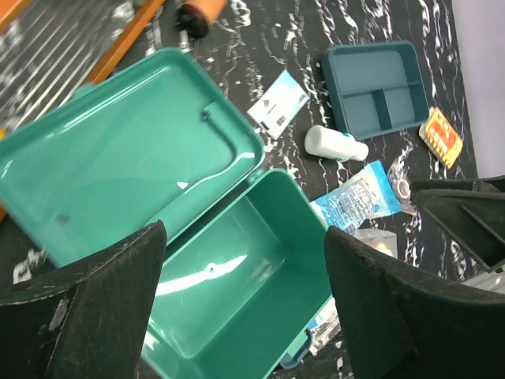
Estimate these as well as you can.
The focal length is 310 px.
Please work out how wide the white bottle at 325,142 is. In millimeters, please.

41

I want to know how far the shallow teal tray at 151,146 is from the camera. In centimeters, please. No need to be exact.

31

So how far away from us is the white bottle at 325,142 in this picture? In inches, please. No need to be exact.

18

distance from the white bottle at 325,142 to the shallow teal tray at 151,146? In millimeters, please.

254

